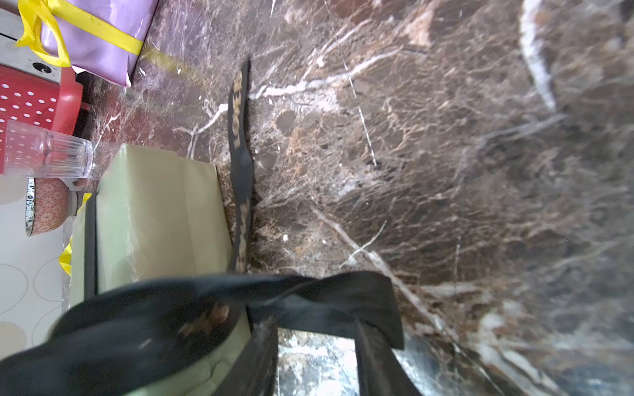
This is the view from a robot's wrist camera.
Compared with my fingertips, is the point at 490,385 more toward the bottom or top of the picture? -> The point at 490,385 is nearer the bottom of the picture than the fingertips.
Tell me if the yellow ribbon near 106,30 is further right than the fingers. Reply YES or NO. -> NO
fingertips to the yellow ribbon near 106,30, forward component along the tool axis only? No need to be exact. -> I'd say 25 cm.
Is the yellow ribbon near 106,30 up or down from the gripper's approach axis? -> It's up in the gripper's frame.
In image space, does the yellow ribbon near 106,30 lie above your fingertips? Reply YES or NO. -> YES.
